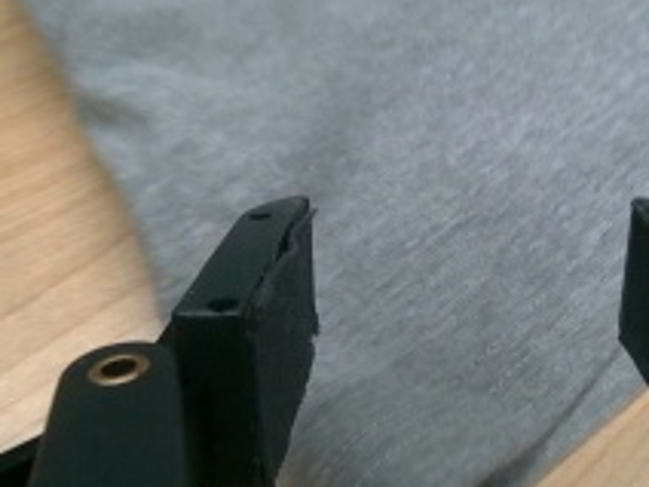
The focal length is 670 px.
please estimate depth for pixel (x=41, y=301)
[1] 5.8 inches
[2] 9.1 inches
1
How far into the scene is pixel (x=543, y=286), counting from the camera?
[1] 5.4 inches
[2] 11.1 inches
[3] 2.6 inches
1
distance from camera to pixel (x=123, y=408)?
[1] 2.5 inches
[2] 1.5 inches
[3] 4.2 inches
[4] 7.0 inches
1
